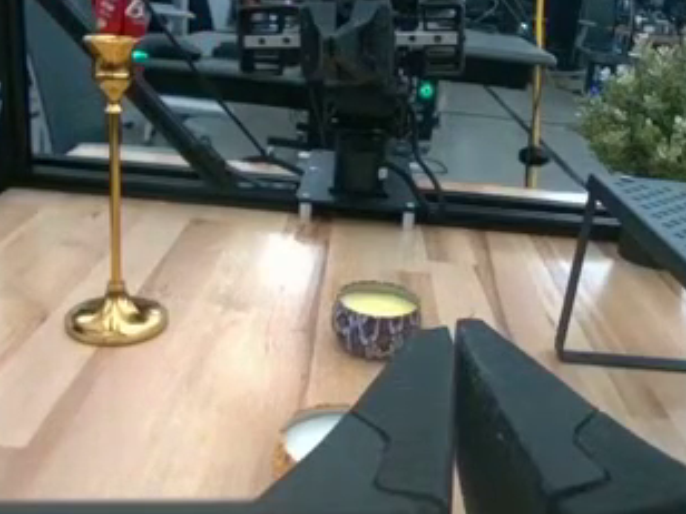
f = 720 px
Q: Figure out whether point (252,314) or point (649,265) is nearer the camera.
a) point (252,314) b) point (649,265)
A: a
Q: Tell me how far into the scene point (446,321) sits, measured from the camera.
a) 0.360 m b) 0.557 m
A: b
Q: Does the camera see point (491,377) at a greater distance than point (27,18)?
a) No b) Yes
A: a
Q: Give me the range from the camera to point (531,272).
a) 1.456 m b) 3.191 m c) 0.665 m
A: c
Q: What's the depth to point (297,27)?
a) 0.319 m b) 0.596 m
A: b
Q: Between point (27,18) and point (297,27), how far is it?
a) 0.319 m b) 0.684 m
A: a
